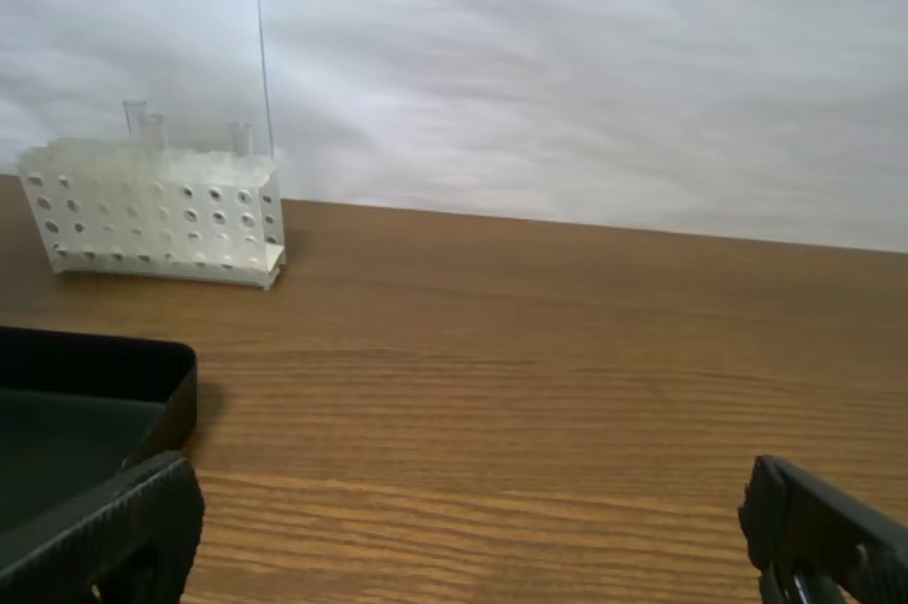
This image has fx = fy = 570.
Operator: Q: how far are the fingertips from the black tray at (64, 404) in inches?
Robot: 13.2 inches
